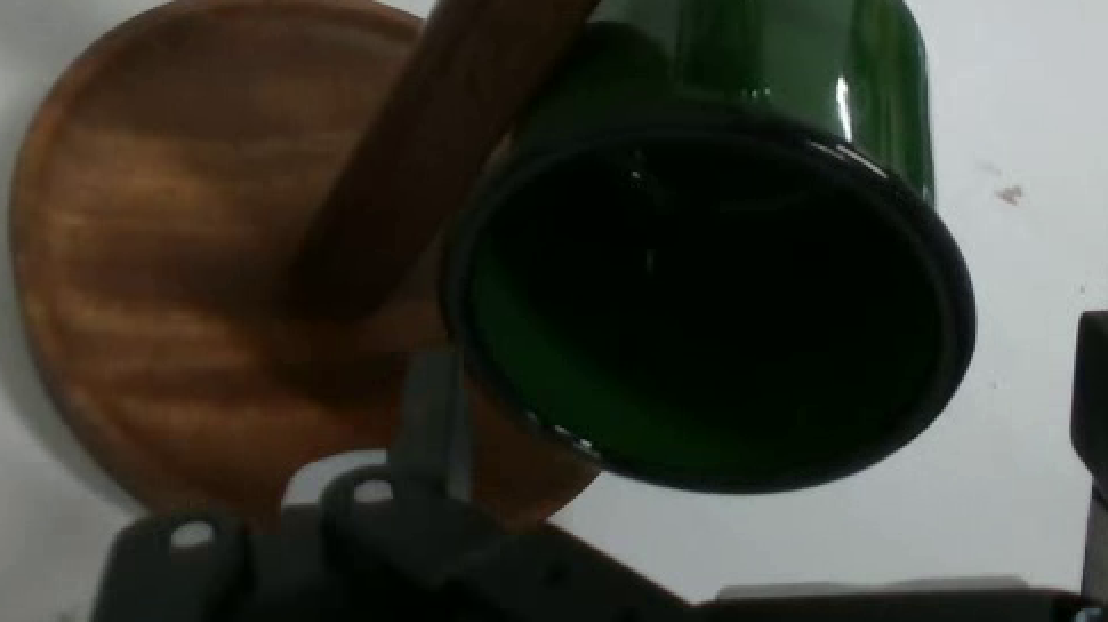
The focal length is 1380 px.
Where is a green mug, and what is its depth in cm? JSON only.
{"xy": [707, 275], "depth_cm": 29.6}
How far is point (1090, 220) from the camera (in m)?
0.472
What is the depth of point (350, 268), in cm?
29.3
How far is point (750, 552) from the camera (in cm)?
33.3
